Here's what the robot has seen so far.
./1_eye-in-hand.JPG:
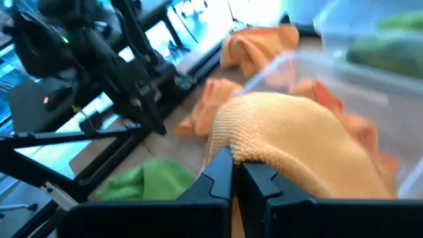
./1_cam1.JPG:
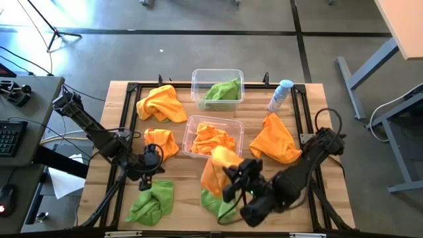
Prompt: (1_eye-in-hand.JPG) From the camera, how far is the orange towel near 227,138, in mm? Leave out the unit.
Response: 104

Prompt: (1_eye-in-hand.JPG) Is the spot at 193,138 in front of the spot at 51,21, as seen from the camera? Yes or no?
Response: No

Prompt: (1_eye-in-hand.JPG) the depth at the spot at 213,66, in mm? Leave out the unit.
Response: 705

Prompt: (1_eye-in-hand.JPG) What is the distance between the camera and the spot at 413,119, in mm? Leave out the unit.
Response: 384

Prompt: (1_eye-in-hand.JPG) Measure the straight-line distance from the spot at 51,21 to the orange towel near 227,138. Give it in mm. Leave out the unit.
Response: 350

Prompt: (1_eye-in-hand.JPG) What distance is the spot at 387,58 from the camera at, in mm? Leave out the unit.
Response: 370

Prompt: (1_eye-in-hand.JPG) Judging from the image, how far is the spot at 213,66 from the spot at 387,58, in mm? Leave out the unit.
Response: 458

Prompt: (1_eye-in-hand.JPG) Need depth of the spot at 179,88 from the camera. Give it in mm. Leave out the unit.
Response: 640

